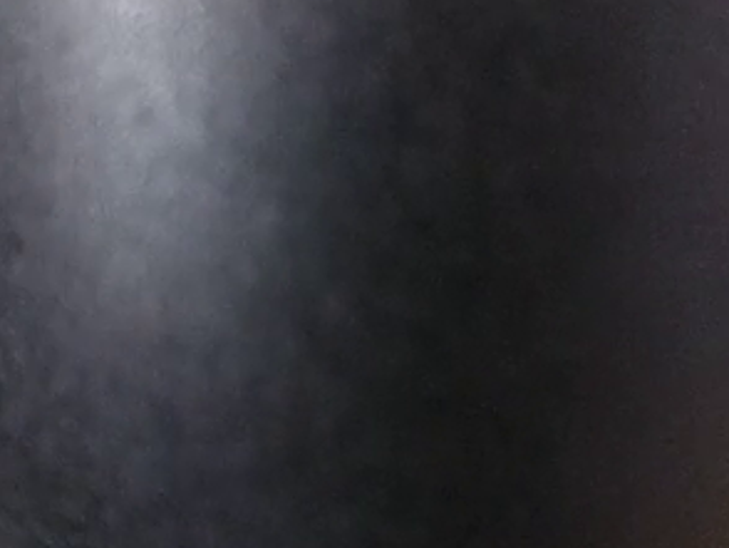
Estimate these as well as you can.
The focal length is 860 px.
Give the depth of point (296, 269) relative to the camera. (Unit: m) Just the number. 0.044
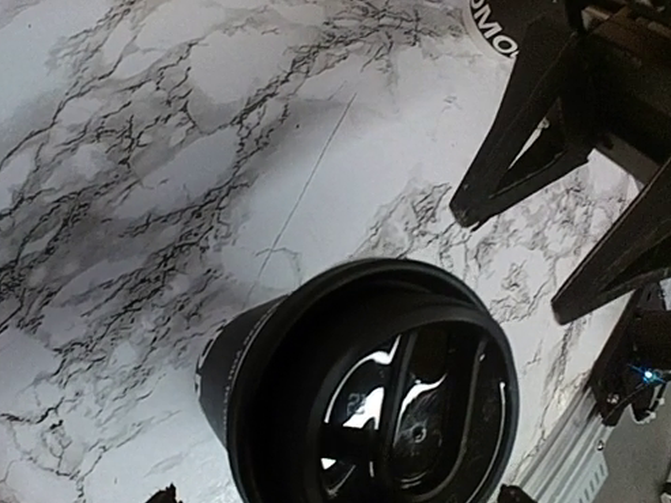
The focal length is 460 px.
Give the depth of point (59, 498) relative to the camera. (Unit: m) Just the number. 0.160
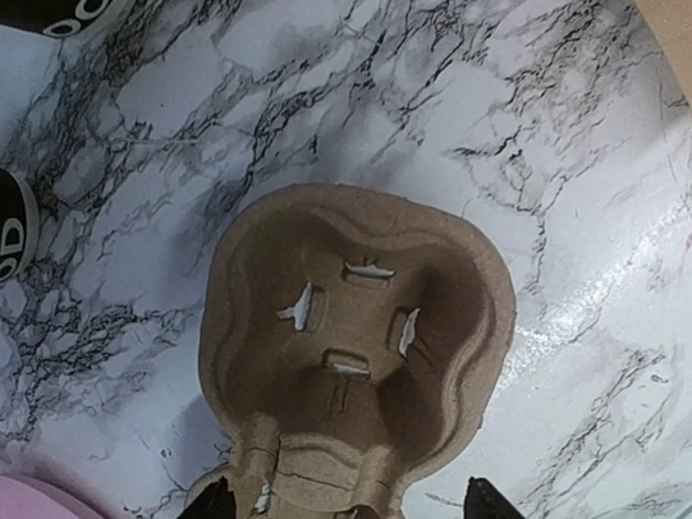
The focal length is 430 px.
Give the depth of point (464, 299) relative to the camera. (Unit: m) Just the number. 0.147
